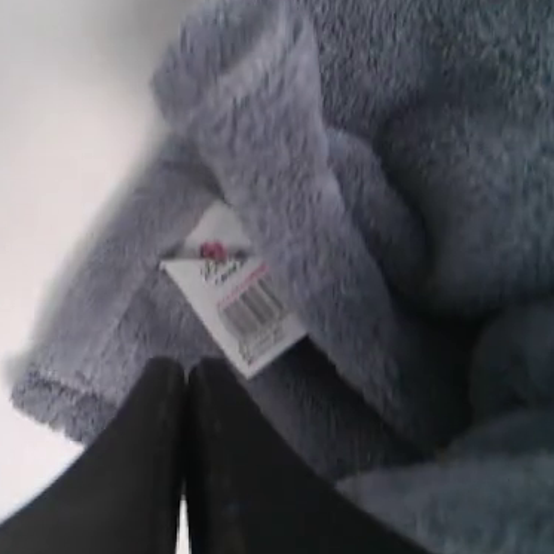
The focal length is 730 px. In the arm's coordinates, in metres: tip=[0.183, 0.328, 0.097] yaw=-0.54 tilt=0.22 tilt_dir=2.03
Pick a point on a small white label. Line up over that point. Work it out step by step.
Small white label: at (238, 297)
Spot straight below the gripper: (234, 295)
Error right in the picture ≈ 0.001 m
Error up in the picture ≈ -0.001 m
Picture right, in the arm's axes = (cos(yaw), sin(yaw)) = (cos(-0.54), sin(-0.54)) = (0.858, -0.514)
Picture up, in the arm's axes = (-sin(yaw), cos(yaw)) = (0.514, 0.858)
Move = error right · picture right + error up · picture up = 0.001 · (0.858, -0.514) + (-0.001) · (0.514, 0.858) = (0.000, -0.001) m
Goal = tip + move = (0.183, 0.328) + (0.000, -0.001) = (0.183, 0.327) m
Length of the move = √(0.000² + (-0.001)²) = 0.001 m
Already lined up (within 0.02 m)? 0.001 < 0.02, so yes
